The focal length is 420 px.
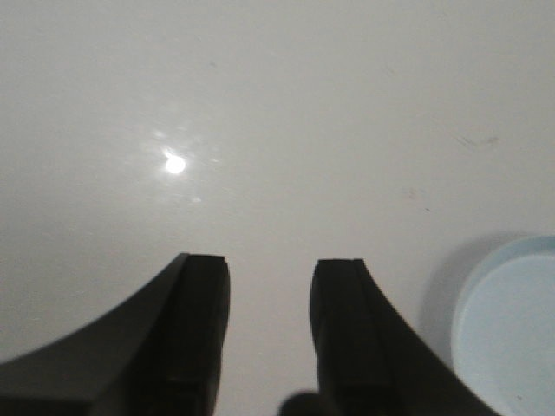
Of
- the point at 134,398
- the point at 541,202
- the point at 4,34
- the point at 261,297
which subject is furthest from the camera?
the point at 4,34

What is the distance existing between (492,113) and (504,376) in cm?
22.1

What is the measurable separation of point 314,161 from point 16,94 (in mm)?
273

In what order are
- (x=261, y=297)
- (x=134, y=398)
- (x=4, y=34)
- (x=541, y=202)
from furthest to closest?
(x=4, y=34)
(x=541, y=202)
(x=261, y=297)
(x=134, y=398)

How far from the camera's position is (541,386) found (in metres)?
0.308

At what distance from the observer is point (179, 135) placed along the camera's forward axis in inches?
14.73

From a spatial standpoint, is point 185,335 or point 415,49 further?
point 415,49

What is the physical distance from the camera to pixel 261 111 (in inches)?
15.13

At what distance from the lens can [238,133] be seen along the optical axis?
0.376m

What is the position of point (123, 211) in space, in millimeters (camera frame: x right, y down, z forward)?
(-126, 19, 349)

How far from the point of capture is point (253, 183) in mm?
360

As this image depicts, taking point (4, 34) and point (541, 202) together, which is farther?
point (4, 34)

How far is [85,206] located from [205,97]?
0.456 feet

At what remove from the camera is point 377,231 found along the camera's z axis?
0.348 m

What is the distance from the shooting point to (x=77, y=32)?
0.408 metres

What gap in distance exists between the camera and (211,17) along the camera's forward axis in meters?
0.418

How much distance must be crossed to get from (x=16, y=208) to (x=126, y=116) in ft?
0.380

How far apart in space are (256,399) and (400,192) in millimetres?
197

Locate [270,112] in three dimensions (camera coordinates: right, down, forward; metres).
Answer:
(-0.007, -0.069, 0.384)

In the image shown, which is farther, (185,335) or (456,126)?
(456,126)

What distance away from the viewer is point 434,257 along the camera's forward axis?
34.1 centimetres

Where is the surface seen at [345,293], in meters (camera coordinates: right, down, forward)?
(0.016, 0.025, 0.100)

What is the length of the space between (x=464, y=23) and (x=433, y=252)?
23.6cm
